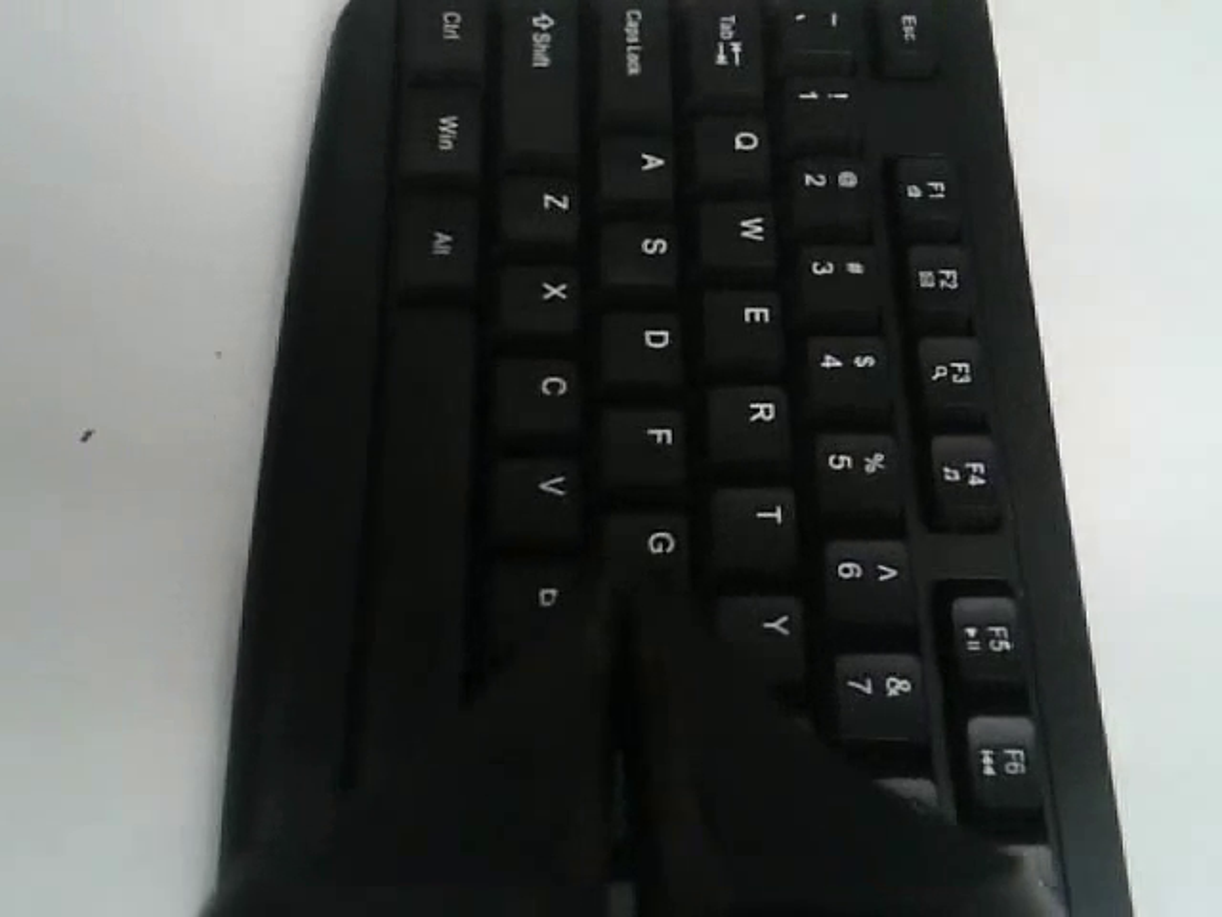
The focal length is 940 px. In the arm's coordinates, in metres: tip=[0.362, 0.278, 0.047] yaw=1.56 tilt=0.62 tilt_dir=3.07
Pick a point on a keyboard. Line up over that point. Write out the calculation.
Keyboard: at (659, 287)
Going straight down, the gripper lands at: (604, 681)
Offset right in the picture ≈ 0.009 m
Offset up in the picture ≈ 0.071 m
Picture right, in the arm's axes = (cos(yaw), sin(yaw)) = (cos(1.56), sin(1.56)) = (0.011, 1.000)
Picture up, in the arm's axes = (-sin(yaw), cos(yaw)) = (-1.000, 0.011)
Move = offset right × picture right + offset up × picture up = 0.009 × (0.011, 1.000) + 0.071 × (-1.000, 0.011) = (-0.071, 0.010) m
New position = tip + move = (0.362, 0.278) + (-0.071, 0.010) = (0.291, 0.288) m
Length of the move = √((-0.071)² + 0.010²) = 0.072 m
Lined up before the move (within 0.02 m)? 0.072 ≥ 0.02, so no
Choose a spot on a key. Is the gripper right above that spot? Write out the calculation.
Key: at (541, 77)
Going straight down, the gripper lands at: (604, 681)
Offset right in the picture ≈ -0.014 m
Offset up in the picture ≈ 0.116 m
Picture right, in the arm's axes = (cos(yaw), sin(yaw)) = (cos(1.56), sin(1.56)) = (0.011, 1.000)
Picture up, in the arm's axes = (-sin(yaw), cos(yaw)) = (-1.000, 0.011)
Move = offset right × picture right + offset up × picture up = -0.014 × (0.011, 1.000) + 0.116 × (-1.000, 0.011) = (-0.116, -0.013) m
New position = tip + move = (0.362, 0.278) + (-0.116, -0.013) = (0.246, 0.265) m
Length of the move = √((-0.116)² + (-0.013)²) = 0.117 m
Lined up (within 0.02 m)? 0.117 ≥ 0.02, so no
